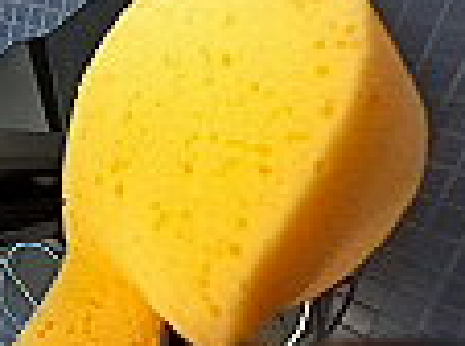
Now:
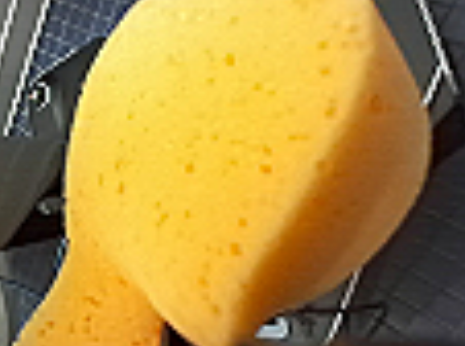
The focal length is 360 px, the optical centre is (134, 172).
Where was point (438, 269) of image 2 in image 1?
[395, 236]
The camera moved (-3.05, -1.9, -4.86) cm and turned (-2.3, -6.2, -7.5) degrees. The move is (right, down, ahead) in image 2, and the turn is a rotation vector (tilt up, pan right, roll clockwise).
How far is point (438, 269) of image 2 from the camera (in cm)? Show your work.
Same point in image 1: (395, 236)
Lens distortion: small
Corrected for the turn = (395, 236) rotated by (2.3, 6.2, 7.5) degrees = (446, 265)
Parallax in x = 446 - 438 = 8 px, too small to triangulate
Depth ~ 60.2 cm
